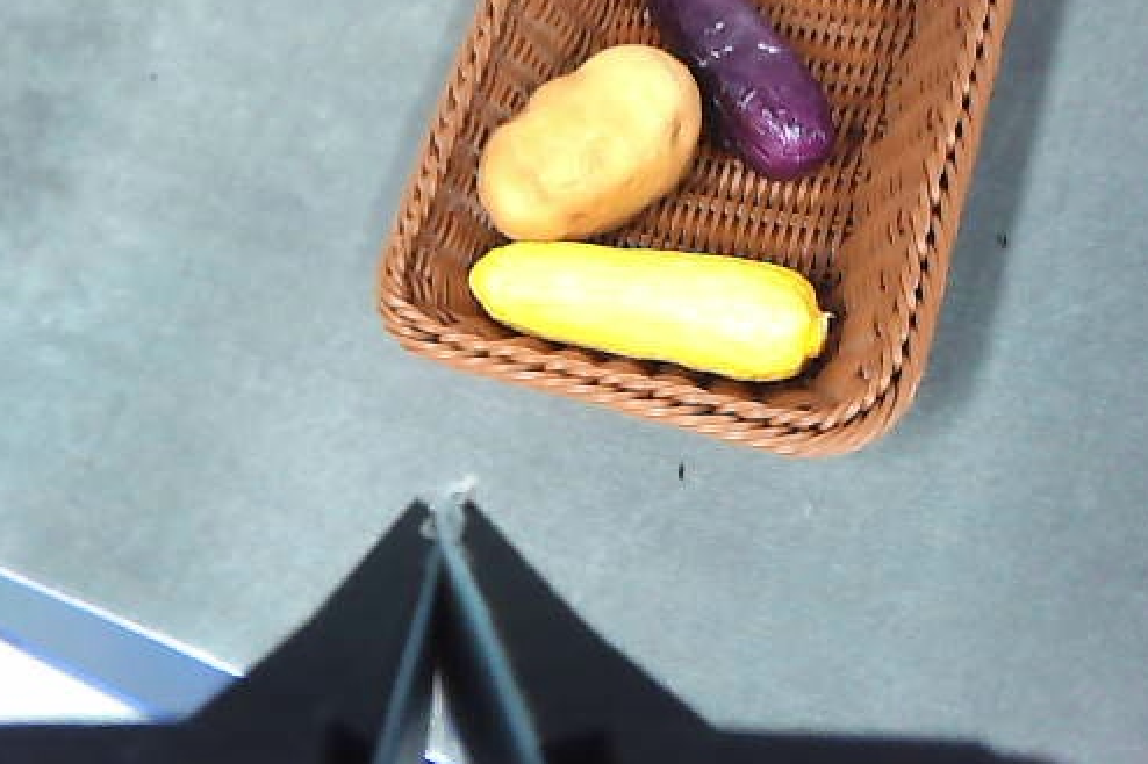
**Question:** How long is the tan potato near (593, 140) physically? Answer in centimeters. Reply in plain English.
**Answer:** From one end to the other, the tan potato near (593, 140) is roughly 9.1 centimeters.

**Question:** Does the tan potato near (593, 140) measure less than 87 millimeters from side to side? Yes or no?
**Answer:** yes

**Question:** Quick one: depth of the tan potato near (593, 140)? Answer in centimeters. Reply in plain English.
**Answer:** The camera sees the tan potato near (593, 140) at a depth of 38.1 centimeters.

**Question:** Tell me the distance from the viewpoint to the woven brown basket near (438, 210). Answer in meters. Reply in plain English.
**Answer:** In this image, the depth of the woven brown basket near (438, 210) is roughly 0.403 meters.

